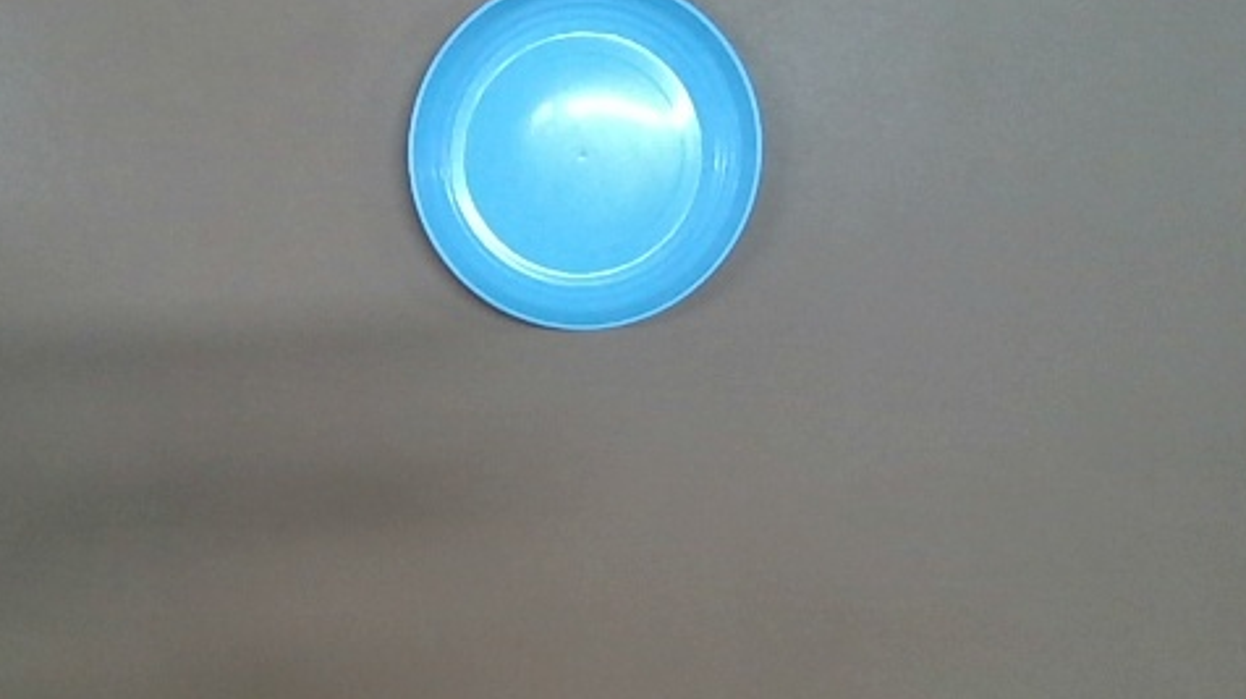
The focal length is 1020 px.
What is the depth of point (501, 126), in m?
0.583
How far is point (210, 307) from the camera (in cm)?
61.6
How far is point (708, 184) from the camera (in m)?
0.580
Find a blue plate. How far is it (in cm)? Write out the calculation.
Pixel: (585, 134)
Edges: (428, 229), (744, 71)
Span in pixels = √((744 − 428)² + (229 − 71)²) = 353 px
True span ≈ 19.6 cm
Distance from the camera = focal length × true span ÷ span in pixels = 1020 × 19.6 ÷ 353 = 56.6 cm
